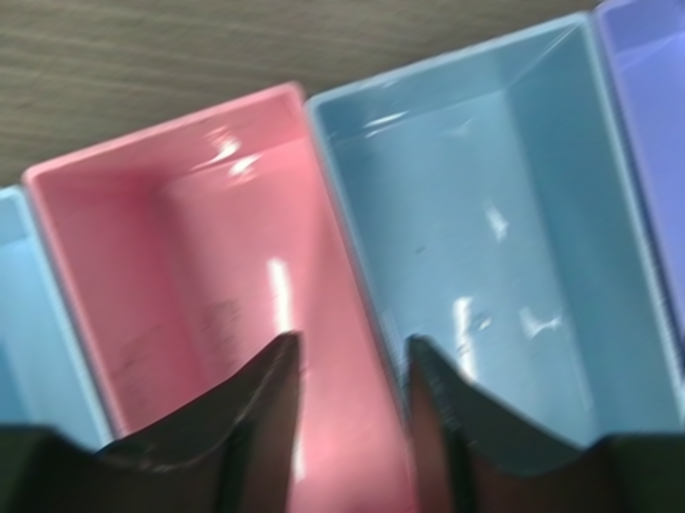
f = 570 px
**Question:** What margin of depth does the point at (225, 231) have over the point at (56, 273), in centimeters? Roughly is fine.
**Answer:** Approx. 7 cm.

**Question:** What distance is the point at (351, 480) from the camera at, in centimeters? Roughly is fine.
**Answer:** Approx. 22 cm.

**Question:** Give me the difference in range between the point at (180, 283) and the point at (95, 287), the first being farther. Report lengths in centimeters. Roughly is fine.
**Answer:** Approx. 6 cm.

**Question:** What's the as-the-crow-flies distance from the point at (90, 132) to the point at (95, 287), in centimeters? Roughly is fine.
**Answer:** Approx. 8 cm.

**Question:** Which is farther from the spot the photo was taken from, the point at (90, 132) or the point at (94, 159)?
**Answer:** The point at (90, 132).

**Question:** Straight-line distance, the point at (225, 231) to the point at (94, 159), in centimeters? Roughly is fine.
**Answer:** Approx. 7 cm.

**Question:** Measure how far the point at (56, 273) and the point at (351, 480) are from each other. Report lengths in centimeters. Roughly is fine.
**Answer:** Approx. 14 cm.

